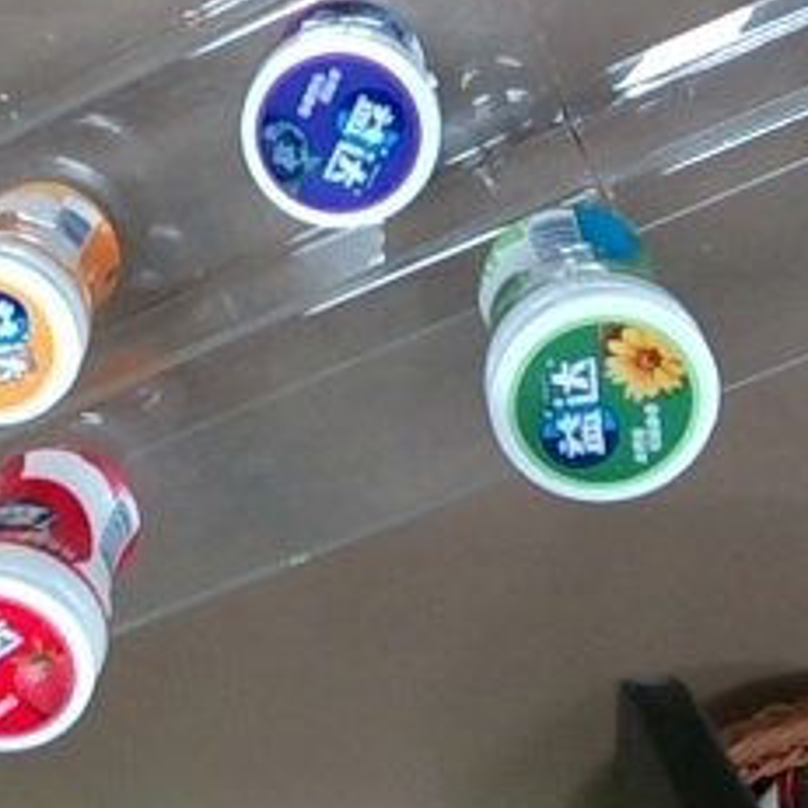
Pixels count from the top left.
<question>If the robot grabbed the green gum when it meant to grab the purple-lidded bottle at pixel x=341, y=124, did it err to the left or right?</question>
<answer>Right</answer>
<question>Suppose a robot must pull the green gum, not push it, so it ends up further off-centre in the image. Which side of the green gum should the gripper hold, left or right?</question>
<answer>Right</answer>
